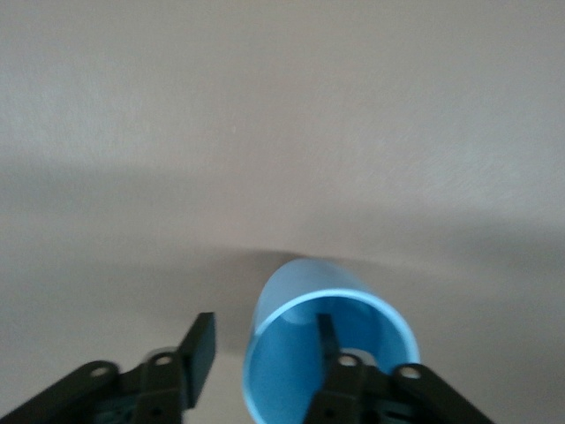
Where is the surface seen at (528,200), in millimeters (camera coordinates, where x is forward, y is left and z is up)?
(251, -180, 11)

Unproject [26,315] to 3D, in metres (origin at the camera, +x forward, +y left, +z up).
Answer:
(0.242, 0.184, -0.071)

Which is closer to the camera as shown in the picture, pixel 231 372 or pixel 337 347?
pixel 337 347

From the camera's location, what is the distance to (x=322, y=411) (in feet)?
0.286

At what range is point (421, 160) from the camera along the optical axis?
24.3 centimetres

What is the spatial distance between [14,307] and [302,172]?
0.740 feet

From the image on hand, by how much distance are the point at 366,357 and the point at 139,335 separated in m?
0.172

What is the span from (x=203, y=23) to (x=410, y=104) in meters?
0.151

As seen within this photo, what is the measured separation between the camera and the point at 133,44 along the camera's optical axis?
22.4 centimetres

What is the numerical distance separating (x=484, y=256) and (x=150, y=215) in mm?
245

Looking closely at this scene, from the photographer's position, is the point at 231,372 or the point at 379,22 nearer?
the point at 379,22

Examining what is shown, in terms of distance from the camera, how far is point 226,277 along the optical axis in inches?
9.69

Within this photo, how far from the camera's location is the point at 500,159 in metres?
0.246

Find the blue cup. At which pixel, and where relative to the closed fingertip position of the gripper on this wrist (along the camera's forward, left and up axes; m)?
[295,362], offset (0.040, -0.016, -0.026)

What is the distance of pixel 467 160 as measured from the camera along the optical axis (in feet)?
0.804

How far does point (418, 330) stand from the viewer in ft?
0.845

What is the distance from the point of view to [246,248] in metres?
0.244
